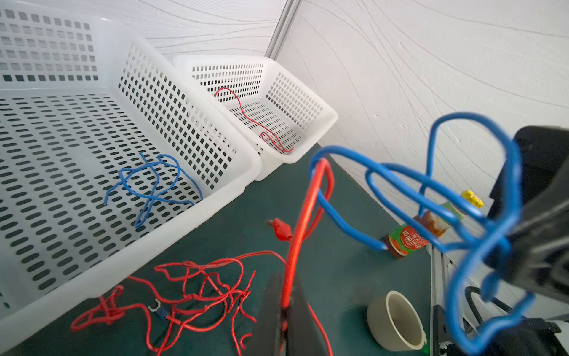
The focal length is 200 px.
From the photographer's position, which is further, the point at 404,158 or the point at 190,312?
the point at 404,158

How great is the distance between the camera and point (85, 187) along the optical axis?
0.777 ft

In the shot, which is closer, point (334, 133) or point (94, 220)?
point (94, 220)

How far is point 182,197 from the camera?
11.46 inches

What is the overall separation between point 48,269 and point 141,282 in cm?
7.6

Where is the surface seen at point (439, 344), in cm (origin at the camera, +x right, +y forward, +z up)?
(27.5, 34.6, -28.2)

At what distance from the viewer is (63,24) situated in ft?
0.898

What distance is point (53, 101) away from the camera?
284 millimetres

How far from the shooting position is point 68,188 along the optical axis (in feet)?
0.745

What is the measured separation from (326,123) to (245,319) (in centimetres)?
39.9

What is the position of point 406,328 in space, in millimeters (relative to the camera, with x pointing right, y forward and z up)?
(191, 304, -226)

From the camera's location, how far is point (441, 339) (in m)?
0.353

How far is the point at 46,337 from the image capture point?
0.536 feet

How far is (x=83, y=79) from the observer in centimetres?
31.7

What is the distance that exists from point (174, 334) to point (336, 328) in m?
0.212

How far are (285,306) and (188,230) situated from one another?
0.398ft
